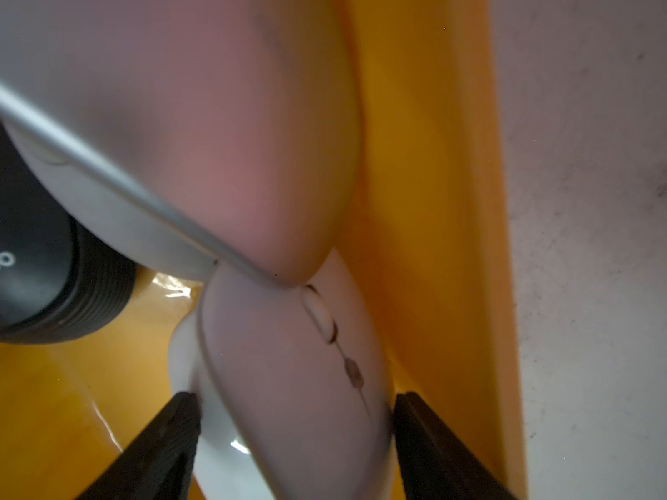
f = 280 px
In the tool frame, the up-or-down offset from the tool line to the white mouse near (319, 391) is 25 millimeters up.
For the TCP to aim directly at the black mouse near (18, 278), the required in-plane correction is 85 millimeters left and 43 millimeters up.
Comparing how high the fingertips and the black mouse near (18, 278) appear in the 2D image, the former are lower.
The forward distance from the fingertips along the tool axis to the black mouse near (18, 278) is 8 millimeters.
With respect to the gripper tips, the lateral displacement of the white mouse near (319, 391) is 4 millimeters right.
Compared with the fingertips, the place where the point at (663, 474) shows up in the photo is lower.
